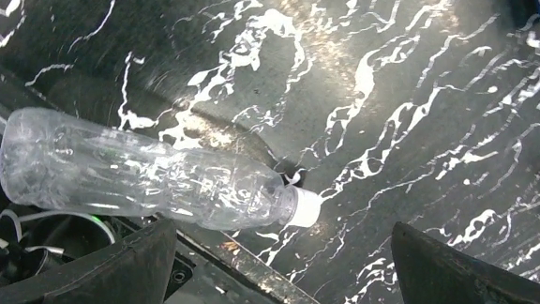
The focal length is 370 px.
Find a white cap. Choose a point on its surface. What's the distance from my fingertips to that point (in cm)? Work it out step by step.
Where the fingertips would meet: pixel (282, 231), depth ≈ 14.9 cm
White cap: pixel (307, 209), depth ≈ 28.8 cm
Ahead = object depth − fingertip depth = 28.8 − 14.9 = 13.9 cm
Right of the fingertips ≈ 1.8 cm
Down from the fingertips ≈ 0.0 cm
Distance = √(ahead² + right² + down²) = √(13.9² + 1.8² + 0.0²) = 14.0 cm
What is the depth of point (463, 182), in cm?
35.9
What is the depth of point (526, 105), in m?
0.333
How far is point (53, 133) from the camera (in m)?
0.204
